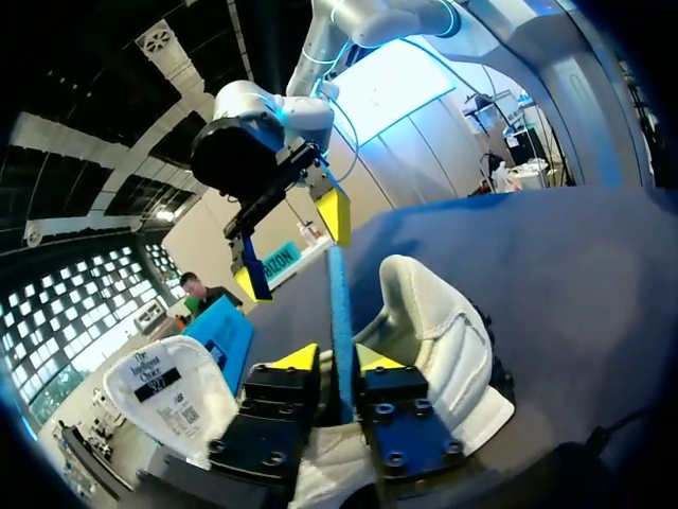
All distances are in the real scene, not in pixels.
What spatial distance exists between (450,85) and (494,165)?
112.4 cm

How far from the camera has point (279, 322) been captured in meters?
0.55

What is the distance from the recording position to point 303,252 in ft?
6.12

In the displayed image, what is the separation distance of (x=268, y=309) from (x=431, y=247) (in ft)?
1.90

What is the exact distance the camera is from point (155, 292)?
200.01 inches

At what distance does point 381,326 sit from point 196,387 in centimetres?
12.5

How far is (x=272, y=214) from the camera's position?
213.8 cm

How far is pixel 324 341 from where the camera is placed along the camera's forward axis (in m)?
0.33

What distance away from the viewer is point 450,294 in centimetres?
9.4

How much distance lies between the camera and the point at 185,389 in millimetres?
97

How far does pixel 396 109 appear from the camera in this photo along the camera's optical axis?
58.26 inches

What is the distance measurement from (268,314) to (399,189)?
192.2 centimetres

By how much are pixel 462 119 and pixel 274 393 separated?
317.8cm

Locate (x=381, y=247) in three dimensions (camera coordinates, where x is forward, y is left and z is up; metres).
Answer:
(0.548, -0.111, 0.030)

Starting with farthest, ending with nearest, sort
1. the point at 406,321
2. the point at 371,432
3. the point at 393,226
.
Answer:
the point at 393,226 → the point at 406,321 → the point at 371,432

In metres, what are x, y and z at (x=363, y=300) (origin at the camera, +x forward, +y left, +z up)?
(0.373, -0.045, -0.069)

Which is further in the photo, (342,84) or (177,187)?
(177,187)

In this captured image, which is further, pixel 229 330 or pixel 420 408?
pixel 229 330

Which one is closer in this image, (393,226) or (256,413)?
(256,413)

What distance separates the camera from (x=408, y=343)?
0.12 m

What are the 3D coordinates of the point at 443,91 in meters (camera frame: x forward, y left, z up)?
(1.283, -0.862, 1.362)

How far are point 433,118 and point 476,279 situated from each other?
2638mm

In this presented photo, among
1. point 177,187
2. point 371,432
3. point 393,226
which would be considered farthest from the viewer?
point 177,187
